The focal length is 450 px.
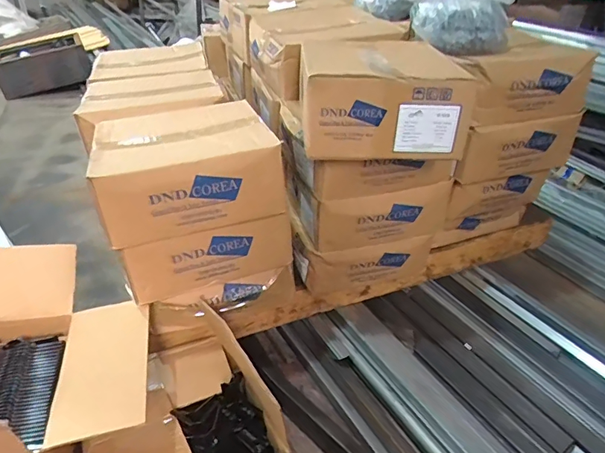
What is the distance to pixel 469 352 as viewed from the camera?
1.051 metres

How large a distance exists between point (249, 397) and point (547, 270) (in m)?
1.083

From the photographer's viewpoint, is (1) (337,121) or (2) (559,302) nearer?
(1) (337,121)

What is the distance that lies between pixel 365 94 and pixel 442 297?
675mm

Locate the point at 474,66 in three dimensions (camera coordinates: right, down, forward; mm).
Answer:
(339, -314, 890)

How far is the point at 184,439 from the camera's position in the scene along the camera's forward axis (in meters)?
0.762

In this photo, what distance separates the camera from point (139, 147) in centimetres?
79.0

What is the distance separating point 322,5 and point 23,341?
1.048 m

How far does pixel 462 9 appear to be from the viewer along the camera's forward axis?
95.5 cm

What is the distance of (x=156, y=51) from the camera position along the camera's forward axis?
1365 mm

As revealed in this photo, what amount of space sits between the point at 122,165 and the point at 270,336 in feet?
1.910

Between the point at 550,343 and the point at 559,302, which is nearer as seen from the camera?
the point at 550,343

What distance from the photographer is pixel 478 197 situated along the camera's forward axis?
1085 millimetres

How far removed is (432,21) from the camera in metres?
0.940

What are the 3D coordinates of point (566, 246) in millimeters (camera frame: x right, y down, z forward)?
(897, 70, 1540)

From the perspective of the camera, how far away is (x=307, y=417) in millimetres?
919

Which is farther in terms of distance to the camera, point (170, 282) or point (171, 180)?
point (170, 282)

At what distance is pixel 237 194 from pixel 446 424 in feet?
1.962

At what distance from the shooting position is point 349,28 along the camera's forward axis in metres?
1.101

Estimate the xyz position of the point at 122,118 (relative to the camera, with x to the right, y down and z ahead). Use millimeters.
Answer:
(-356, -214, 896)

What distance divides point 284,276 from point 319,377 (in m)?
0.258

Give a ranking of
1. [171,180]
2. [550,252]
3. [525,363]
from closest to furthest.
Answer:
[171,180]
[525,363]
[550,252]

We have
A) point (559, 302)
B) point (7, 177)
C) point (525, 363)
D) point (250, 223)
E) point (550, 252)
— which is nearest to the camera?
point (250, 223)
